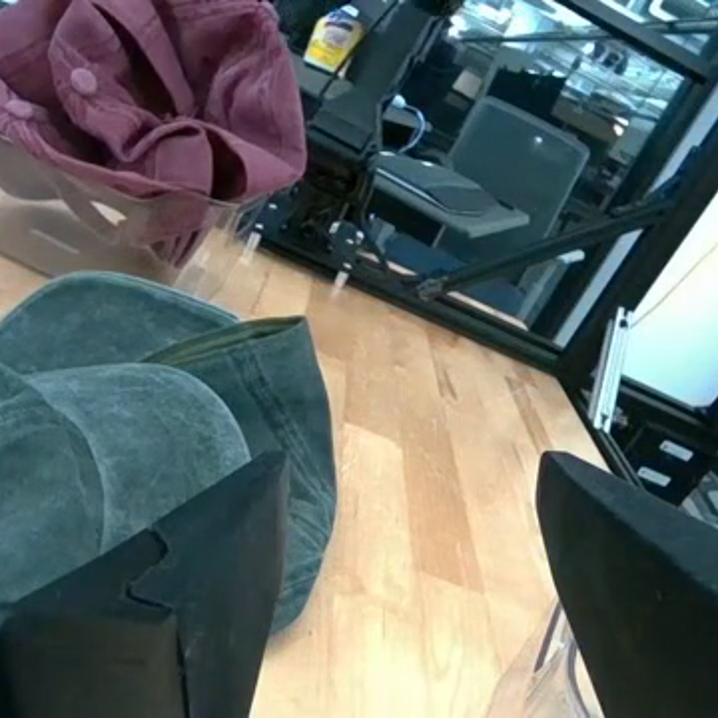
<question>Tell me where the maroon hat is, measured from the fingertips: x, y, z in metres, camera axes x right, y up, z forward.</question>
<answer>-0.155, 0.216, 0.347</answer>
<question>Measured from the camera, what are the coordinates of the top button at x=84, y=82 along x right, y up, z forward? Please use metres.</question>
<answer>-0.175, 0.192, 0.436</answer>
